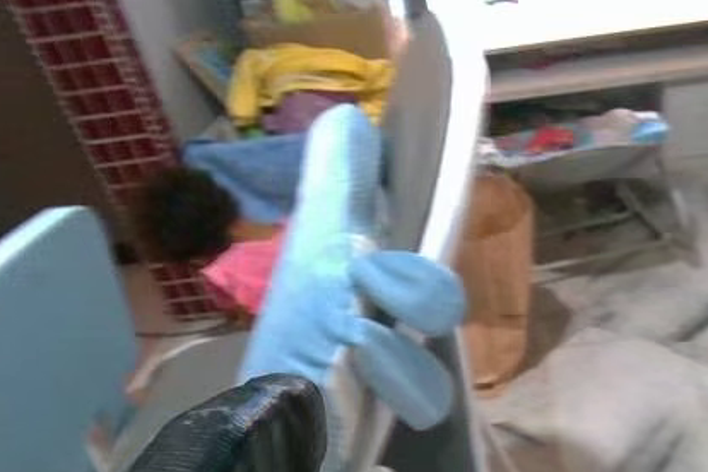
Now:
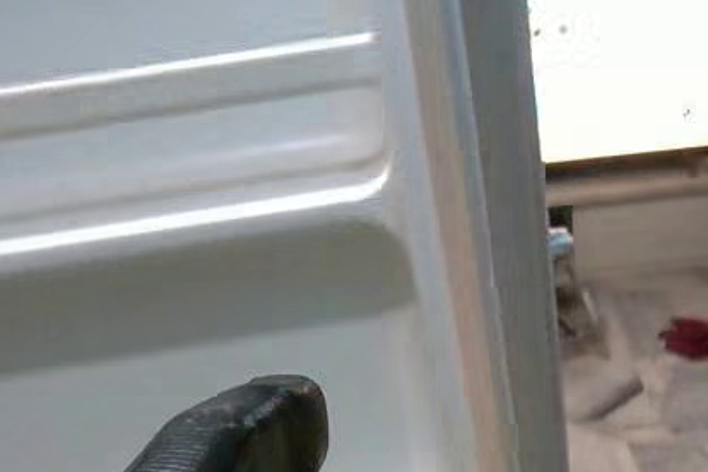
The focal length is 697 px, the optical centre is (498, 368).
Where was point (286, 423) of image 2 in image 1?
on the gripper
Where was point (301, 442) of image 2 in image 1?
on the gripper
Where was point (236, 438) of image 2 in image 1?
on the gripper
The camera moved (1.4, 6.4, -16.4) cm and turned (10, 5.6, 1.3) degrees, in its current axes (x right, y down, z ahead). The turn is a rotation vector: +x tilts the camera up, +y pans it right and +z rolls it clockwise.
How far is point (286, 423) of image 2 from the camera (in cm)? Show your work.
Same point in image 1: it moves with the camera, so can't triangulate
Depth by eye ≈ 8.4 cm
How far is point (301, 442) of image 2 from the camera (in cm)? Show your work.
Same point in image 1: it moves with the camera, so can't triangulate
Depth by eye ≈ 8.9 cm
